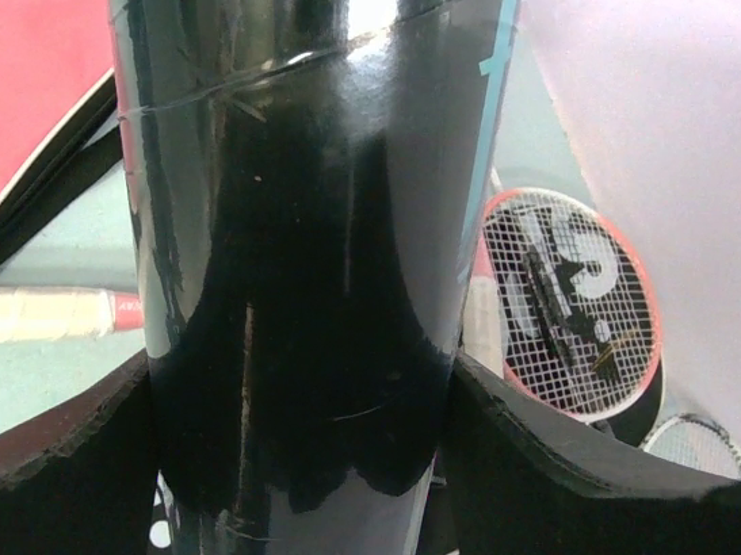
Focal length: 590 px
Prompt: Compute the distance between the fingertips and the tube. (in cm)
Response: about 8.6 centimeters

